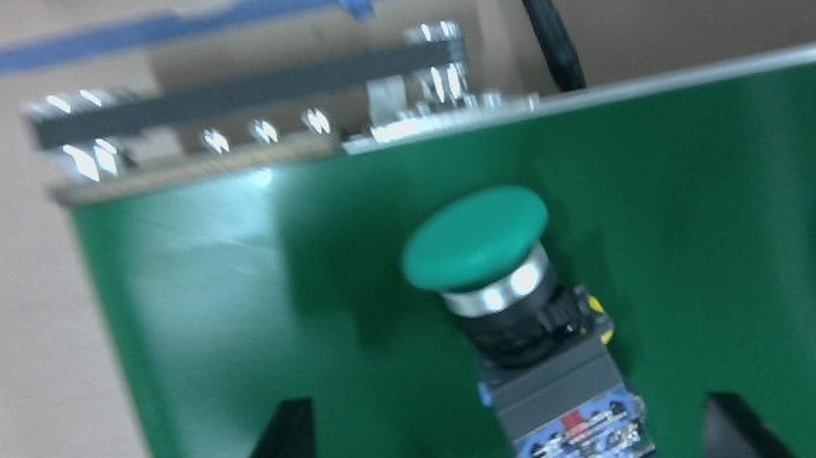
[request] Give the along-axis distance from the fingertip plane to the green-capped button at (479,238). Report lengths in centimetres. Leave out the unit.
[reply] 1.9
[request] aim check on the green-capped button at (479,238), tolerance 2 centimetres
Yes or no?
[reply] no
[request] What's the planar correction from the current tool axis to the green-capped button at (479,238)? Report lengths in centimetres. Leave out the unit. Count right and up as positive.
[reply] (-0.6, 4.0)
